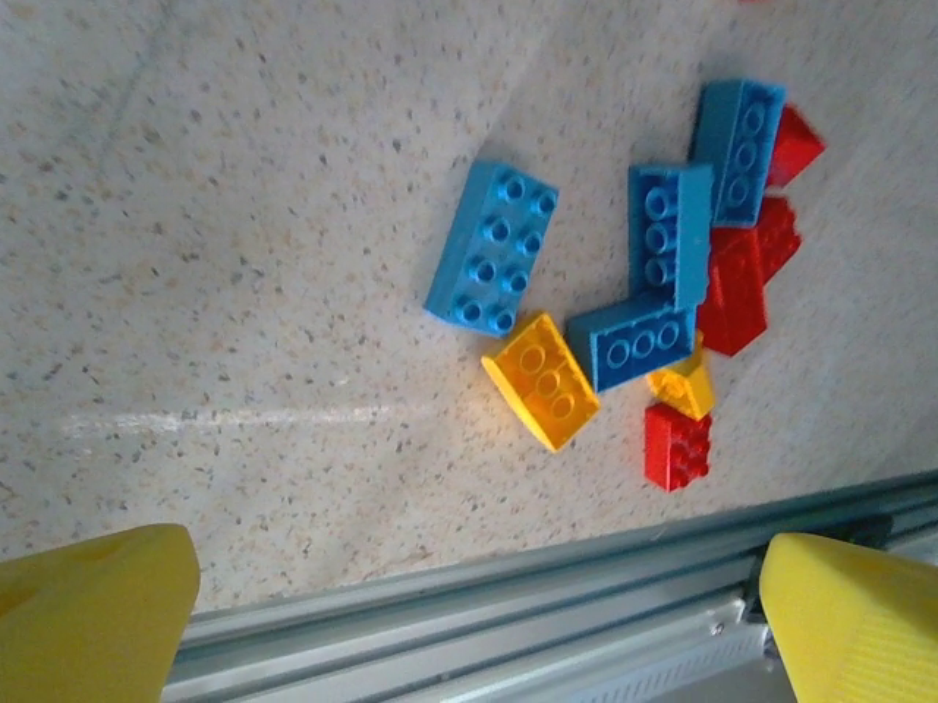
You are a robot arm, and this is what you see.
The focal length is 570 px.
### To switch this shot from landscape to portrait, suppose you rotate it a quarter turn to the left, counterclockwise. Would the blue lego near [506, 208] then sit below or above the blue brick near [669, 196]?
Below

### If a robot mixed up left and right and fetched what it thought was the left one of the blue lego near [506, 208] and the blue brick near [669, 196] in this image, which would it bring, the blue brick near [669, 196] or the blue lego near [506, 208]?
The blue brick

